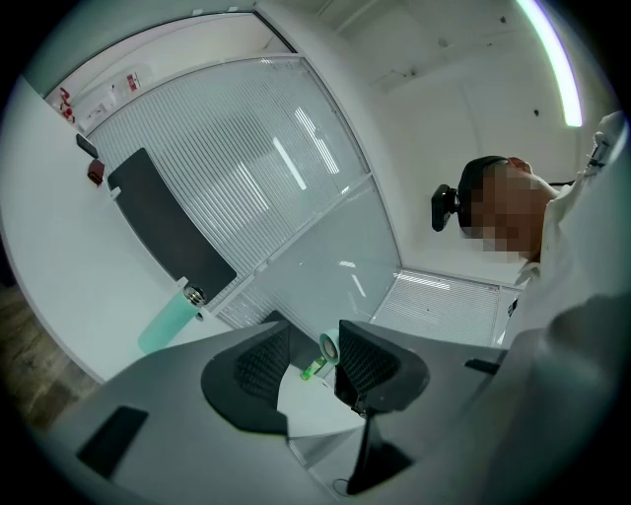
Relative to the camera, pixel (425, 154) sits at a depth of 112 centimetres.
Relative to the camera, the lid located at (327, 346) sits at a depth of 23 centimetres.
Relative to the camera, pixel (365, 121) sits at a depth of 118 centimetres.
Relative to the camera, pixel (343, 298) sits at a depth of 123 centimetres.
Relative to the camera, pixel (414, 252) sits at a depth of 176 centimetres.
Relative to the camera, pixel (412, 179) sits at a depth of 134 centimetres.
